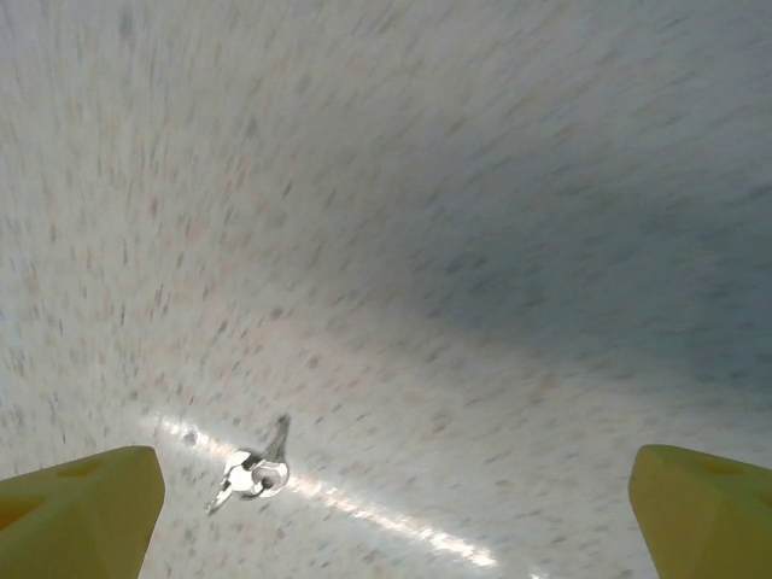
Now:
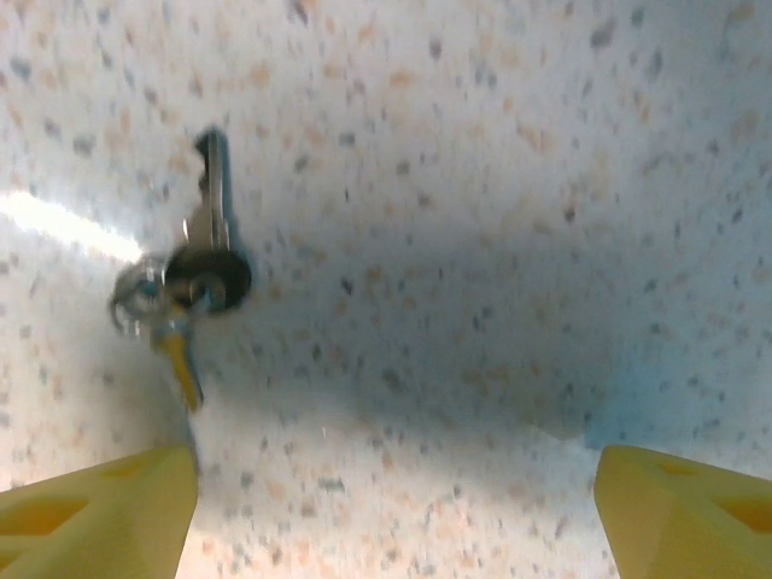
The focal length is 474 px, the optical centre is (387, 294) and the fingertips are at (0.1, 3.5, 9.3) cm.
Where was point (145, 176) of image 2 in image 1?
[258, 432]
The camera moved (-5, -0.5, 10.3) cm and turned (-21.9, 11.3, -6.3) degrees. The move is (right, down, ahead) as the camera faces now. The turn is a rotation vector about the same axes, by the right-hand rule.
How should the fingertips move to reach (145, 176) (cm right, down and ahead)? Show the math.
Match in image 1: (258, 432)
Lens distortion: too large to triangulate
Estimated depth ≈ 7.5 cm
Right of the camera = (x − centre x) × depth ÷ focal length = (145 − 387) × 7.5 ÷ 474 = -3.8 cm
Down from the camera = (y − centre y) × depth ÷ focal length = (176 − 294) × 7.5 ÷ 474 = -1.9 cm
From the fingertips = (right, down, depth) − fingertips = (-3.8, -1.9, 7.5) − (0.1, 3.5, 9.3) = (-3.9, -5.4, -1.8) cm
Between the fingers? no
